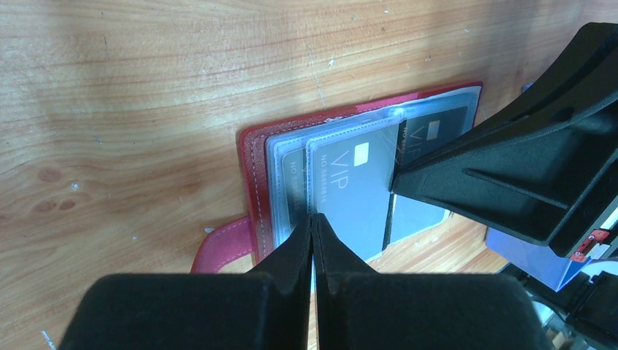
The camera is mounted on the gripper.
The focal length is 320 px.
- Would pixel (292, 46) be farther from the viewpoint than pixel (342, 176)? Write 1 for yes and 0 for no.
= 0
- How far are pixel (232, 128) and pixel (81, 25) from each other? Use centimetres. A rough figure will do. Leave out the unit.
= 5
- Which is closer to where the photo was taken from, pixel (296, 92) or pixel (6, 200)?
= pixel (6, 200)
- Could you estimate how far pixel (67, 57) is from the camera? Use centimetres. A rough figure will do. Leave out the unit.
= 9
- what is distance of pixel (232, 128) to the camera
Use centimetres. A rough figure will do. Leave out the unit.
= 12
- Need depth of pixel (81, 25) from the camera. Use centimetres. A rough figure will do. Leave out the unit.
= 9
